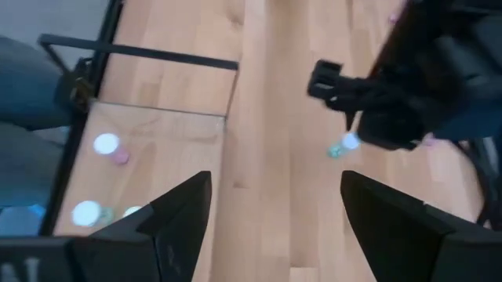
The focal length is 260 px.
The round white bottle cap seen at <351, 143> is located 13.1in from the end effector's fingertips.
